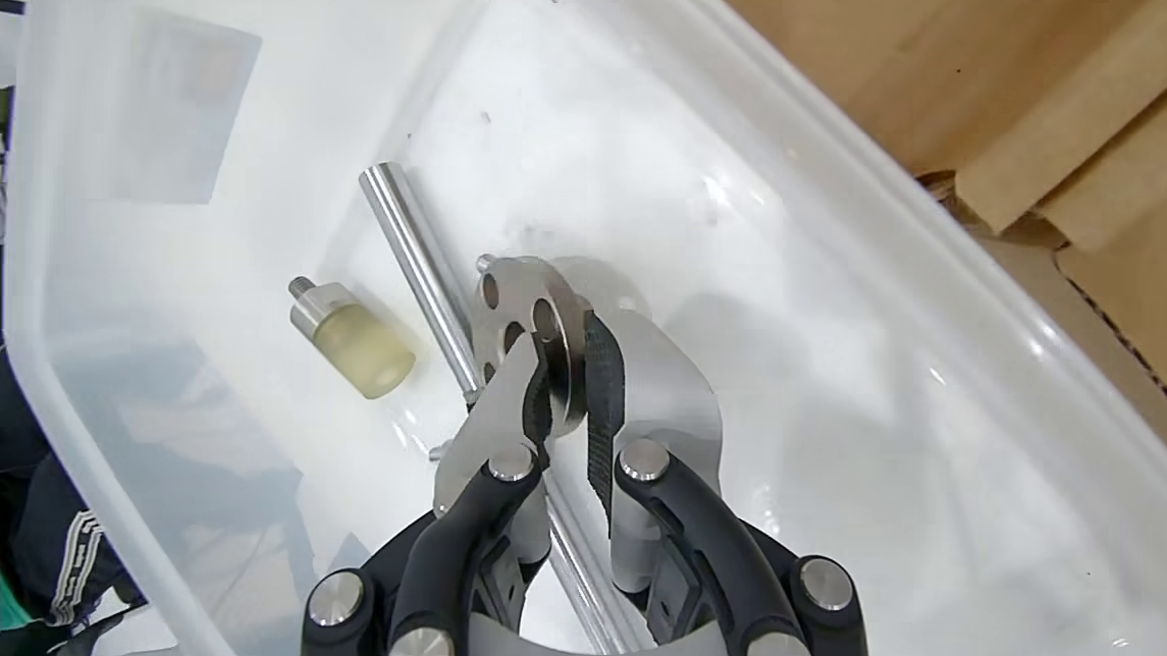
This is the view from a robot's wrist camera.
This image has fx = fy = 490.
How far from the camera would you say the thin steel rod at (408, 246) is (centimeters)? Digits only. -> 17.9
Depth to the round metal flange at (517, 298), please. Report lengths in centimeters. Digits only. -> 12.7
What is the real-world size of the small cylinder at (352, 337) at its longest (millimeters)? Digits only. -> 63
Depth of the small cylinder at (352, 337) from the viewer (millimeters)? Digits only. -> 190
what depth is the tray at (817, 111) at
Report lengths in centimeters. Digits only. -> 12.3
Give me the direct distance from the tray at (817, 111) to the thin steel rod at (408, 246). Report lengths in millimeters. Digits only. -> 142
